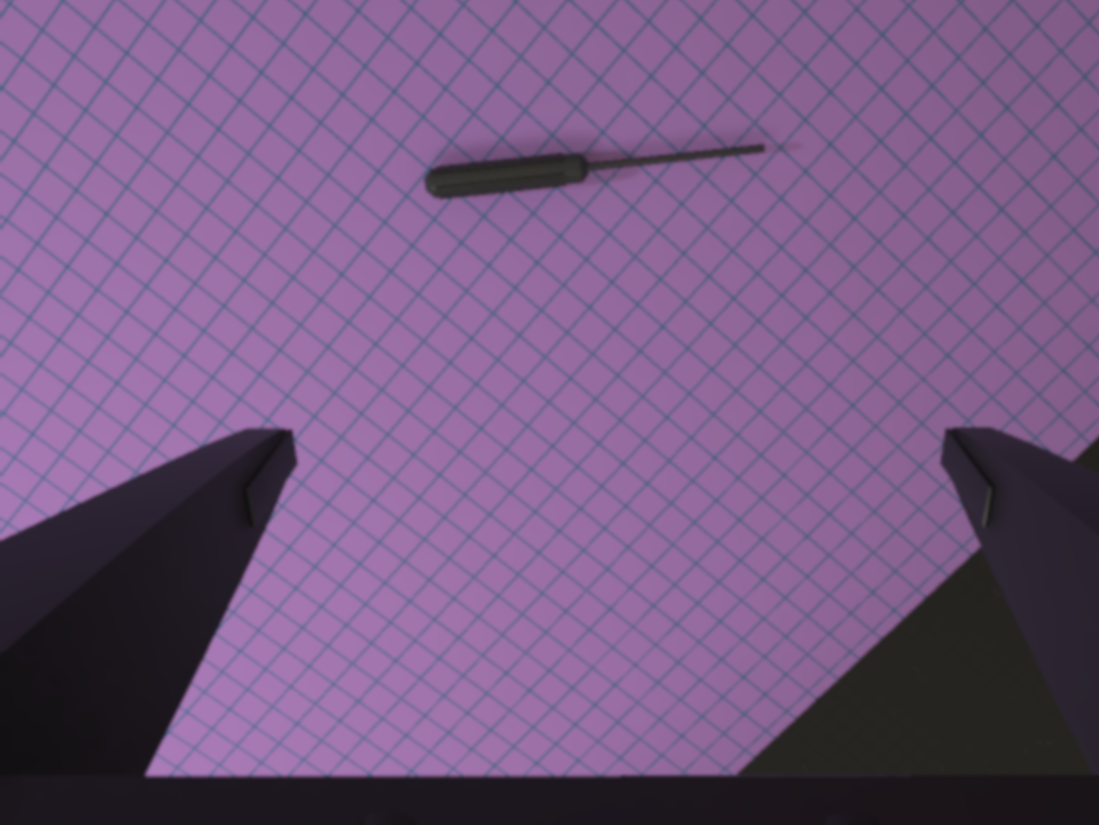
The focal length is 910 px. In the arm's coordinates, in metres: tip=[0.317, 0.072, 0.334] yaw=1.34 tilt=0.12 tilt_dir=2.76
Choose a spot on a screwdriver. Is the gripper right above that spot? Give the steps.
Screwdriver: at (545, 170)
Spot straight below the gripper: (607, 237)
Error right in the image ≈ -0.025 m
Error up in the image ≈ 0.029 m
Image right, in the arm's axes = (cos(yaw), sin(yaw)) = (cos(1.34), sin(1.34)) = (0.229, 0.973)
Image up, in the arm's axes = (-sin(yaw), cos(yaw)) = (-0.973, 0.229)
Move = error right · image right + error up · image up = -0.025 · (0.229, 0.973) + 0.029 · (-0.973, 0.229) = (-0.034, -0.018) m
Target = tip + move = (0.317, 0.072) + (-0.034, -0.018) = (0.283, 0.054) m
Length of the move = √((-0.034)² + (-0.018)²) = 0.038 m
Lined up (within 0.02 m)? 0.038 ≥ 0.02, so no
